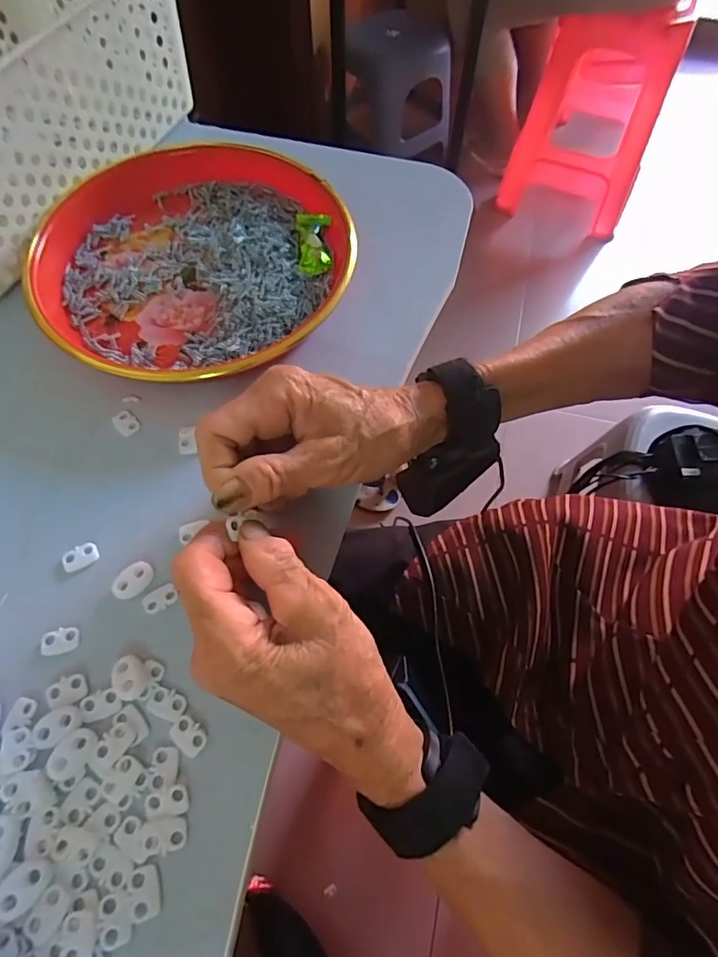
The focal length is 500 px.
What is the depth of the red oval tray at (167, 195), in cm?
35.3
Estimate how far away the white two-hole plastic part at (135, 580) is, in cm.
26.9
